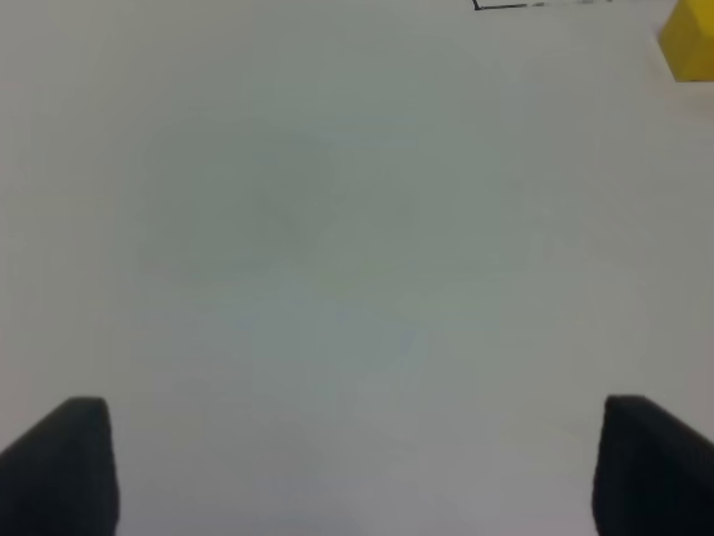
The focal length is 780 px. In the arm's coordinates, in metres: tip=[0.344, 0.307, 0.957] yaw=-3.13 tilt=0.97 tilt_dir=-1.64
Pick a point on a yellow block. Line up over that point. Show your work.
Yellow block: at (703, 39)
Spot straight below the gripper: below the image
Error right in the image ≈ 0.236 m
Error up in the image ≈ 0.301 m
Image right, in the arm's axes = (cos(yaw), sin(yaw)) = (cos(-3.13), sin(-3.13)) = (-1.000, -0.012)
Image up, in the arm's axes = (-sin(yaw), cos(yaw)) = (0.012, -1.000)
Move = error right × image right + error up × image up = 0.236 × (-1.000, -0.012) + 0.301 × (0.012, -1.000) = (-0.232, -0.304) m
Target = tip + move = (0.344, 0.307) + (-0.232, -0.304) = (0.112, 0.003) m
Distance to move = √((-0.232)² + (-0.304)²) = 0.382 m
Lined up already (within 0.02 m)? 0.382 ≥ 0.02, so no
